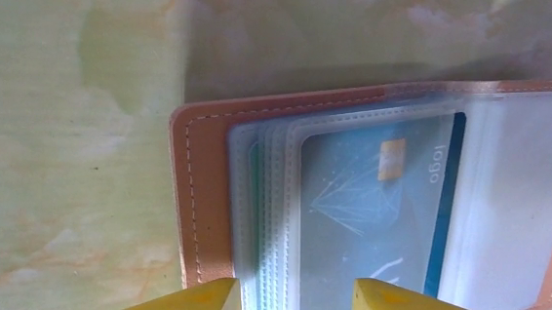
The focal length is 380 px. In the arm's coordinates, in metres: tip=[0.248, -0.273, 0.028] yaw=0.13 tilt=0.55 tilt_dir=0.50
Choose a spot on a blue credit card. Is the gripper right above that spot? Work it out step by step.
Blue credit card: pixel (373, 187)
Where the gripper would land: (292, 269)
Offset right in the picture ≈ 0.024 m
Offset up in the picture ≈ 0.019 m
Picture right, in the arm's axes = (cos(yaw), sin(yaw)) = (cos(0.13), sin(0.13)) = (0.992, 0.130)
Picture up, in the arm's axes = (-sin(yaw), cos(yaw)) = (-0.130, 0.992)
Move = offset right * picture right + offset up * picture up = 0.024 * (0.992, 0.130) + 0.019 * (-0.130, 0.992) = (0.021, 0.022) m
Target = tip + move = (0.248, -0.273) + (0.021, 0.022) = (0.269, -0.251) m
Distance to move = sqrt(0.021^2 + 0.022^2) = 0.030 m
Lined up (within 0.02 m)? 0.030 >= 0.02, so no
